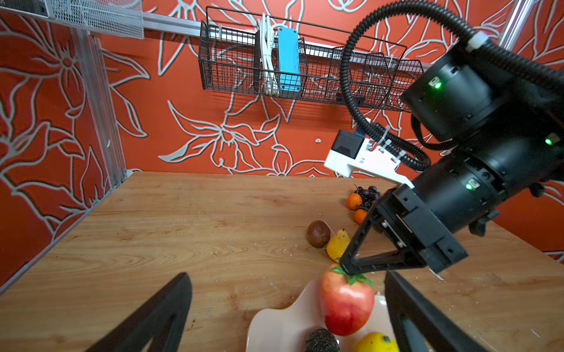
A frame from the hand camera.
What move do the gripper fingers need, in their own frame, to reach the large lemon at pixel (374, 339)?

9.5 cm right, then 15.7 cm down, then 4.9 cm forward

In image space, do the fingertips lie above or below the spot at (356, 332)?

above

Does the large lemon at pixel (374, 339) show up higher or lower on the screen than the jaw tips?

lower

